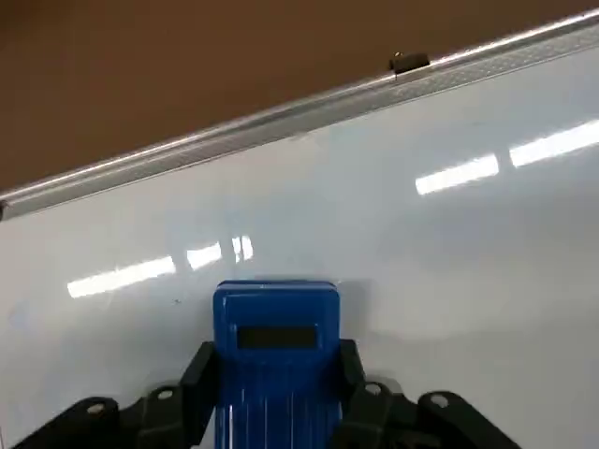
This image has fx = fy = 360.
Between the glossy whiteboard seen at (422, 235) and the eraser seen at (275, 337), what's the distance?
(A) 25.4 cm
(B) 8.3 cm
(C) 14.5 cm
B
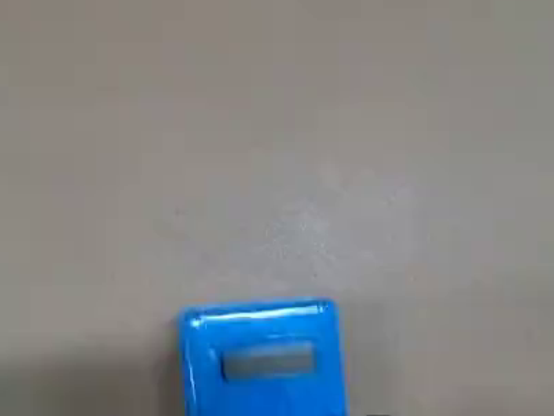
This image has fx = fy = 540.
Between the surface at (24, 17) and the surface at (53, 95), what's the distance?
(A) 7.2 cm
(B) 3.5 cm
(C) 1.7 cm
B
